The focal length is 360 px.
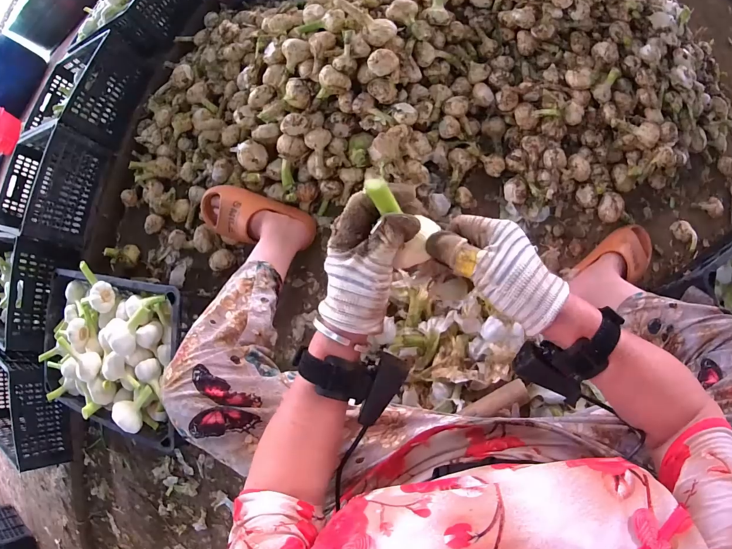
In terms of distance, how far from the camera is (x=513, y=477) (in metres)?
0.21

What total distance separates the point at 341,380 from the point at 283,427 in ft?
0.23

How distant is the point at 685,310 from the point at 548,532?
0.41 metres

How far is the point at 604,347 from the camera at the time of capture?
23.2cm

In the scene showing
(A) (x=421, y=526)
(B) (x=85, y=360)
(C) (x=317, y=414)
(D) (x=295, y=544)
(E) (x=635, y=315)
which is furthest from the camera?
(B) (x=85, y=360)

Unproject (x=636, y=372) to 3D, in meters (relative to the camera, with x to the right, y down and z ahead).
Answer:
(0.215, 0.076, 0.219)

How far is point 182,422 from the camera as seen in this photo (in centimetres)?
36.0

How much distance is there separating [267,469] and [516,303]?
0.26 m

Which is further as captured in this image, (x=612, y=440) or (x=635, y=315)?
(x=635, y=315)

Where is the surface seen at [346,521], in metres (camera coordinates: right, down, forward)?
(-0.017, 0.175, 0.213)

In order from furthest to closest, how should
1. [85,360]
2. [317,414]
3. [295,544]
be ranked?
[85,360] > [317,414] > [295,544]

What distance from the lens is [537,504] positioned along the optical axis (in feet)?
0.57

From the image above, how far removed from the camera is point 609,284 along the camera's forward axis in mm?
496

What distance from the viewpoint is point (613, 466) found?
0.18 m

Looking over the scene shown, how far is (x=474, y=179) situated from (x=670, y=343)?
48.9 centimetres

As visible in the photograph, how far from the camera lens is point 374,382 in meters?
0.32

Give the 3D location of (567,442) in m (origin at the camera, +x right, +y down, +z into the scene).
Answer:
(0.199, 0.166, 0.288)

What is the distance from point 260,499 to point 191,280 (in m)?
0.67

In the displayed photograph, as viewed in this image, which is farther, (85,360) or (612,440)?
(85,360)

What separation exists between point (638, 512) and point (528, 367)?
17.2 cm

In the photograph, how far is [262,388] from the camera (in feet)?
1.30

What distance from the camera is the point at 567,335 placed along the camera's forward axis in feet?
0.81
